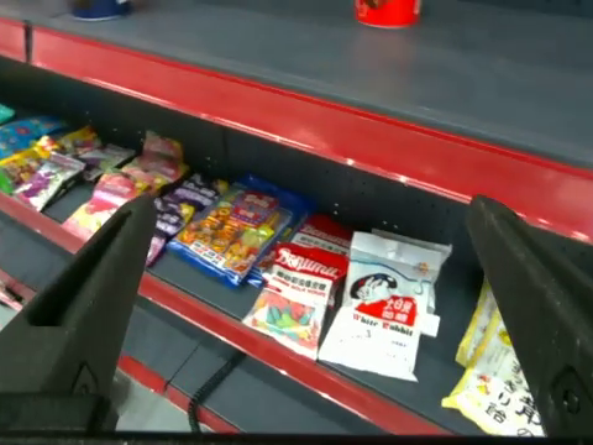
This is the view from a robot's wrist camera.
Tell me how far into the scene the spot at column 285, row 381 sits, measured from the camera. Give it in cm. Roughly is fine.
It's roughly 98 cm from the lens.

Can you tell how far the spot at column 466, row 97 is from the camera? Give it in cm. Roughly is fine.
The spot at column 466, row 97 sits about 31 cm away.

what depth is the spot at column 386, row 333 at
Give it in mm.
About 601 mm.

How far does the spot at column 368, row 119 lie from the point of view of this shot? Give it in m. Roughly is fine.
Looks like 0.29 m.

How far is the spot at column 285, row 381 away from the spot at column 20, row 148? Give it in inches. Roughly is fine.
34 in

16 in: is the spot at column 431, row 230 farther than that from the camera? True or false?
true

